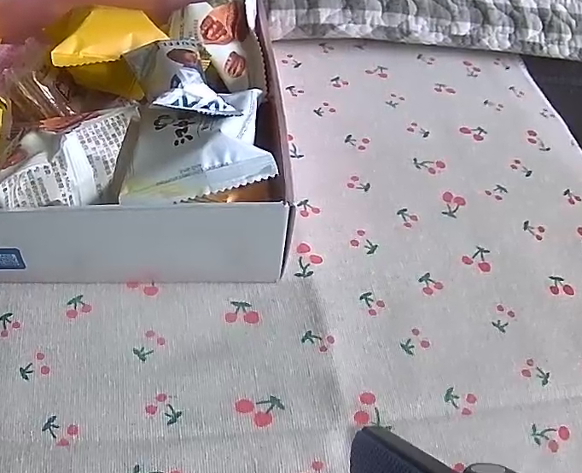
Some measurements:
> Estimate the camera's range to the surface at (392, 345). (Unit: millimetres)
254 millimetres
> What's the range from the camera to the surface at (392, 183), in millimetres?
321 millimetres
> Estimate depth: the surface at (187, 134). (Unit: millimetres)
251 millimetres
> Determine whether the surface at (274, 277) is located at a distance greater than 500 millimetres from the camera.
No
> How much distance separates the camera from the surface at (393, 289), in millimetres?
275 millimetres
